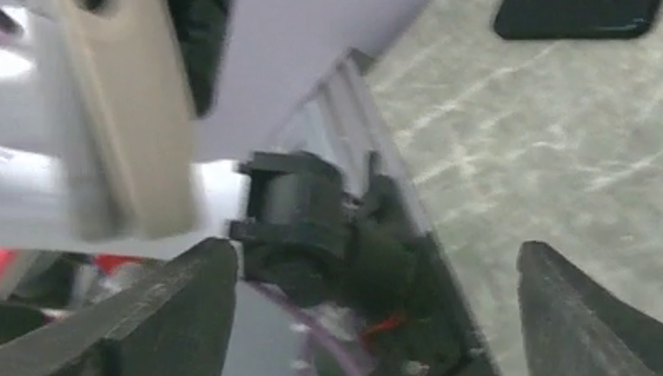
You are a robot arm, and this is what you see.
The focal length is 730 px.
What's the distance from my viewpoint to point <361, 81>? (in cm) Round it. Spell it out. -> Seventy-three centimetres.
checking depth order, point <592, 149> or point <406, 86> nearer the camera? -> Point <592, 149>.
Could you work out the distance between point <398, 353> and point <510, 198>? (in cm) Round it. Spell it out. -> Fourteen centimetres.
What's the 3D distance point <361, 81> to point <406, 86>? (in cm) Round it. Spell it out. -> Seven centimetres.
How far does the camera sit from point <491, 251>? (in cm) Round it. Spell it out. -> Fifty centimetres.
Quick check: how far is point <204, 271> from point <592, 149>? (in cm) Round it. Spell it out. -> Thirty-nine centimetres.
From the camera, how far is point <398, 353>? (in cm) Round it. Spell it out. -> Fifty-two centimetres.
